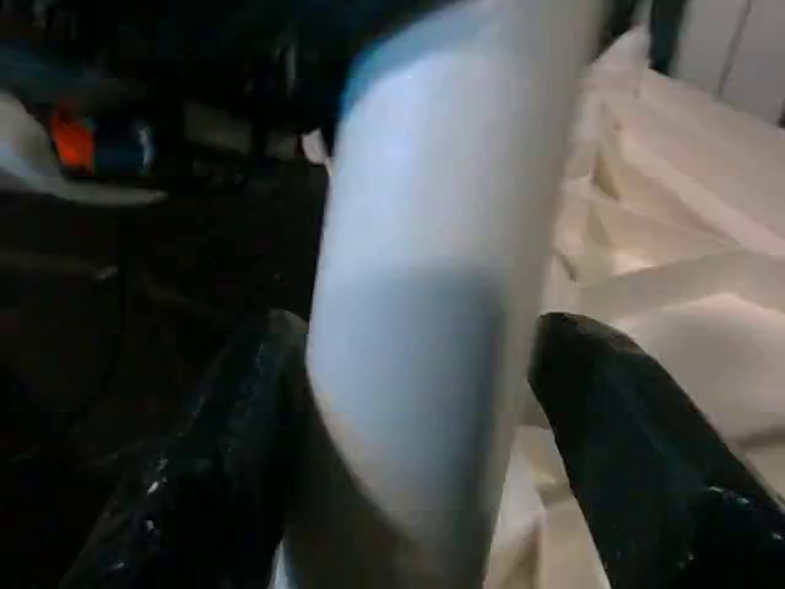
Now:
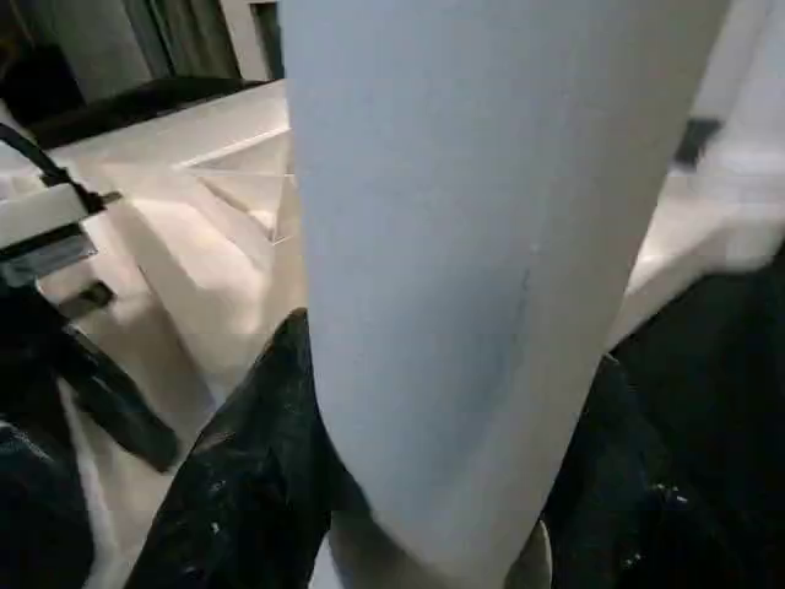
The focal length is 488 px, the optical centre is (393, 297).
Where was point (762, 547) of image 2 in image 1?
out of view
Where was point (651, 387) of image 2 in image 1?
out of view
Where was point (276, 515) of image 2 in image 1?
on the gripper
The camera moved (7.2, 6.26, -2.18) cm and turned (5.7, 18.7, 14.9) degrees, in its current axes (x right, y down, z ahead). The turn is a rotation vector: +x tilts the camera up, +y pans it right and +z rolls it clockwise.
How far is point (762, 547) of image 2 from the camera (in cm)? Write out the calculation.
In image 1: out of view, so can't triangulate
Depth ≈ 14.6 cm
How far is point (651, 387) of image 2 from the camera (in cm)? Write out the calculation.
In image 1: out of view, so can't triangulate
Depth ≈ 20.0 cm
